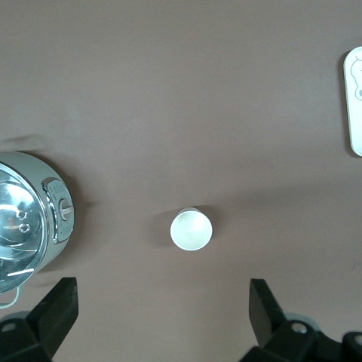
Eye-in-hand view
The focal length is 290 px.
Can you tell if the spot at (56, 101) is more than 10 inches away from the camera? yep
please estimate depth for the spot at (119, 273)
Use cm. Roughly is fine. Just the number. 64
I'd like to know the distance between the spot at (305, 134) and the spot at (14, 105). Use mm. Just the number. 604
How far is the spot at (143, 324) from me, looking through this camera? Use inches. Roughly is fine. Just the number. 26
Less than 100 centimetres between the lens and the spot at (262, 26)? yep
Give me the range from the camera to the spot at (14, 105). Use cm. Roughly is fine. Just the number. 60
